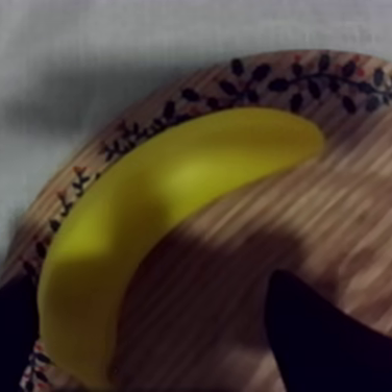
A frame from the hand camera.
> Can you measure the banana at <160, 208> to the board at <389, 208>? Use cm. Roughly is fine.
Approximately 10 cm.
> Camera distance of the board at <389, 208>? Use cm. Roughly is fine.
Approximately 16 cm.
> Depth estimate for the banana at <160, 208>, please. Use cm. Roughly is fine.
Approximately 13 cm.
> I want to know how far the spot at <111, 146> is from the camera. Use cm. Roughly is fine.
Approximately 16 cm.
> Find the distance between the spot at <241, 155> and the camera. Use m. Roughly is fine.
Approximately 0.13 m.
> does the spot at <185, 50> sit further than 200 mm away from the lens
Nope.
